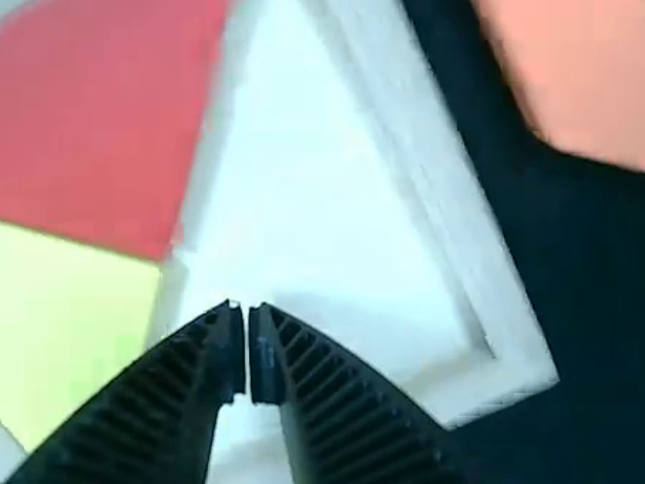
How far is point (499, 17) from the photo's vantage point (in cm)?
12.5

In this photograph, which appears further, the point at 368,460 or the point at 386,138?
the point at 386,138

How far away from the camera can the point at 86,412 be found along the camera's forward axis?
0.319 ft

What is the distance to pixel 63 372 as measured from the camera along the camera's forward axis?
14.1 centimetres

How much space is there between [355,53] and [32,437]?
0.112m

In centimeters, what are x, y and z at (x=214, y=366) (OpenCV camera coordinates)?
(-1.9, 2.2, 11.4)

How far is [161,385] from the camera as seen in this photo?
105 millimetres

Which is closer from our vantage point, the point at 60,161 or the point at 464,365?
the point at 60,161

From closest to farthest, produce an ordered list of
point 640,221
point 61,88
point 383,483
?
1. point 383,483
2. point 61,88
3. point 640,221

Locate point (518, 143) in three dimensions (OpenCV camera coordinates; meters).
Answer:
(0.041, -0.021, 0.137)

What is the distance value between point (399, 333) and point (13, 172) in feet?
0.291

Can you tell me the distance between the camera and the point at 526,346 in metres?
0.154

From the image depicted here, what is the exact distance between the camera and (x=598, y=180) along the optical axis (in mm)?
142

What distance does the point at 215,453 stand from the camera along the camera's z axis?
0.156m

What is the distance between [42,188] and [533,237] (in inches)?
4.08

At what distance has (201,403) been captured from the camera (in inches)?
4.17

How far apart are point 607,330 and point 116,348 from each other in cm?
11.4

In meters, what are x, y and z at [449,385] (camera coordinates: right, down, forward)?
(0.030, 0.034, 0.156)

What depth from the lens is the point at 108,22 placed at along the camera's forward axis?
11.4 cm

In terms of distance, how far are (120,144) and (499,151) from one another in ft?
0.252

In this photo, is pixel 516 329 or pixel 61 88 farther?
pixel 516 329

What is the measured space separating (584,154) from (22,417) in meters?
0.136

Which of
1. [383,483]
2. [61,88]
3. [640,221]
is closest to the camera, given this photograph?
[383,483]
